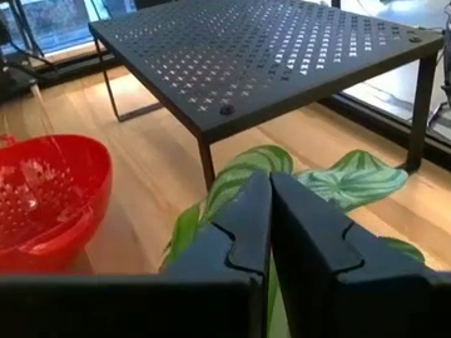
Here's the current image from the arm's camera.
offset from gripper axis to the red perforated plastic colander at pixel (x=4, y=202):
21 centimetres to the left, 14 centimetres down.
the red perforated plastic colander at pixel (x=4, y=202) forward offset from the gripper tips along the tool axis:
20 centimetres.
